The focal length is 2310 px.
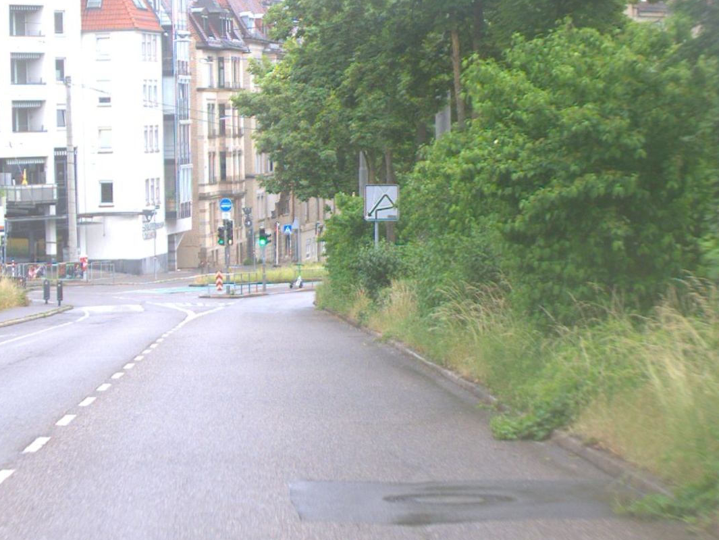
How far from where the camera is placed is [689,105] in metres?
22.3

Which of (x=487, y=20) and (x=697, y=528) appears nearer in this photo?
(x=697, y=528)

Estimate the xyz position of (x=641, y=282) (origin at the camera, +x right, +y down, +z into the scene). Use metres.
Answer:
(2.78, 0.13, 22.92)

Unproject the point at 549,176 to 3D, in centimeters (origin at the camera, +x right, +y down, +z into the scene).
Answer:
(188, -92, 2299)

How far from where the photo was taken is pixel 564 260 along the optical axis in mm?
23341

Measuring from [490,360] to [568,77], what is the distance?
15.5 ft

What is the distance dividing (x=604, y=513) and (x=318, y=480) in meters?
2.51

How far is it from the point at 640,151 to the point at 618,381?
4326mm

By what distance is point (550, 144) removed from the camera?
2254cm

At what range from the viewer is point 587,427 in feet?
62.7

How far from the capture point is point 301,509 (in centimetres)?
1418

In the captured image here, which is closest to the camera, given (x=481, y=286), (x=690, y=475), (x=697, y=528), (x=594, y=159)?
(x=697, y=528)

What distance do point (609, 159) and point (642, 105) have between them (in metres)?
0.69

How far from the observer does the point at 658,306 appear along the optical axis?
22973 millimetres

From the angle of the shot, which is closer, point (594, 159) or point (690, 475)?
point (690, 475)

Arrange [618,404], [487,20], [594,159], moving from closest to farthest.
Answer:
[618,404] < [594,159] < [487,20]

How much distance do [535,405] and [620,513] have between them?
817 cm

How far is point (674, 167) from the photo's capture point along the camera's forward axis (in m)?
23.0

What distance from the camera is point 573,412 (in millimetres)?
19611

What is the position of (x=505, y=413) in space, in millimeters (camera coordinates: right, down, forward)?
(1394, 1366, 22187)

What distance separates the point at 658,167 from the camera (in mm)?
22649

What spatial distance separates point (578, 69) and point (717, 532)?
1090cm

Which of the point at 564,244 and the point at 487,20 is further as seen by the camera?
the point at 487,20
